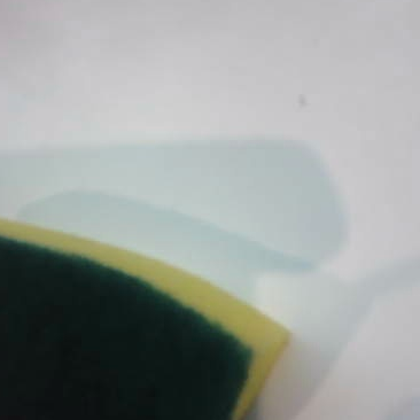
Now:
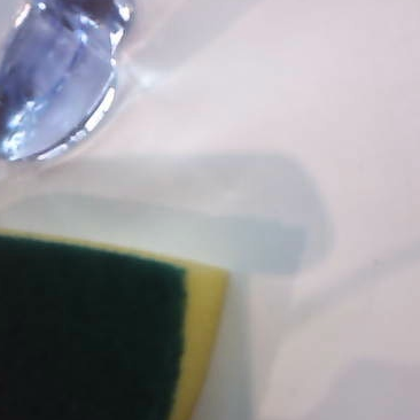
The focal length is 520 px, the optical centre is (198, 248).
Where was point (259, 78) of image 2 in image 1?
out of view
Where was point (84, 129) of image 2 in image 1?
out of view
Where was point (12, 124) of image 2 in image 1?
out of view
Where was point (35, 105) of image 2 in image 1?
out of view
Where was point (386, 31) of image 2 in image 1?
out of view
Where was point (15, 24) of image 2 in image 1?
out of view
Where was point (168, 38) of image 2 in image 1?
out of view
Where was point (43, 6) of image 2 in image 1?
out of view
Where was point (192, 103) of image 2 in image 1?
out of view
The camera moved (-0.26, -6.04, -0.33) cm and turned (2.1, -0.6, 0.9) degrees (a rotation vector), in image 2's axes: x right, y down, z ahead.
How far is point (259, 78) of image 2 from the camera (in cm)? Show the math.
Same point in image 1: out of view, so can't triangulate
Depth: about 10.9 cm
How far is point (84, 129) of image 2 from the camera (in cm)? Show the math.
Same point in image 1: out of view, so can't triangulate
Depth: about 12.0 cm
